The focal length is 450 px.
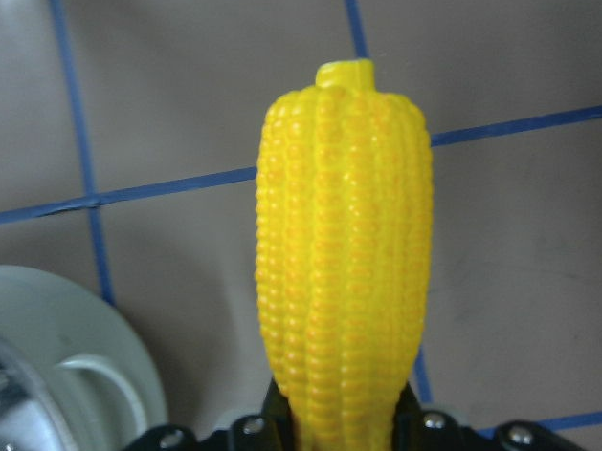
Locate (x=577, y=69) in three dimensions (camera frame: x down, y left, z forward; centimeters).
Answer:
(-12.6, -22.2, 35.5)

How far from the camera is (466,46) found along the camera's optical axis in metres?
0.359

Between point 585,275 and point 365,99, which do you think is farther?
point 585,275

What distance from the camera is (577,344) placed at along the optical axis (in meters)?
0.361

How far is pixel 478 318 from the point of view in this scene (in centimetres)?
36.5

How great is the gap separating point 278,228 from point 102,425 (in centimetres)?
21.6

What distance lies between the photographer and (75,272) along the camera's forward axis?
14.96 inches

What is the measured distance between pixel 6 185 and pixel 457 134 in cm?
38.5

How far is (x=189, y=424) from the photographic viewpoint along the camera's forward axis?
366 mm

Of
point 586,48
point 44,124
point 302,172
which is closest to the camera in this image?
point 302,172

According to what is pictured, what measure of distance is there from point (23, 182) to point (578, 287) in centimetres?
47.4

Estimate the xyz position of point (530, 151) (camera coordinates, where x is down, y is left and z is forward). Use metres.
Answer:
(-0.060, -0.186, 0.360)

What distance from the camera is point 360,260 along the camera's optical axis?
0.115m

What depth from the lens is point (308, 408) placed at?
119 millimetres

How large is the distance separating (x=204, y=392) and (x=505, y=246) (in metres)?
0.276

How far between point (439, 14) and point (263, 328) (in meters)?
0.330

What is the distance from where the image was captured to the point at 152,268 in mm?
376

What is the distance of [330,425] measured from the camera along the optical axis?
0.115 metres

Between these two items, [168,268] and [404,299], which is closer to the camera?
[404,299]

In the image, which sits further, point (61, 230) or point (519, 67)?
point (61, 230)

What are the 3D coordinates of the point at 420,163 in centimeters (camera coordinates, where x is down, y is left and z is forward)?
(-1.7, -3.2, 12.0)

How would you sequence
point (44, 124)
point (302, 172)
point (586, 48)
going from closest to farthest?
point (302, 172), point (586, 48), point (44, 124)

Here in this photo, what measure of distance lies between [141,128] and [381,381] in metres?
0.327
